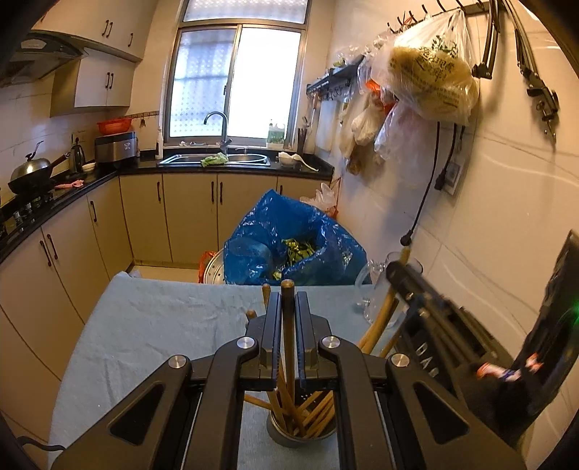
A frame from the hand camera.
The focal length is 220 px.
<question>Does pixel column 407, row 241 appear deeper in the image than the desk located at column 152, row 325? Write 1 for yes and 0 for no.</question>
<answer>1</answer>
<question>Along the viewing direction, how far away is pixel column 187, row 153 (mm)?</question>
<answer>1592 mm</answer>
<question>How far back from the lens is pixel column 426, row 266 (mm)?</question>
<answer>547 mm</answer>
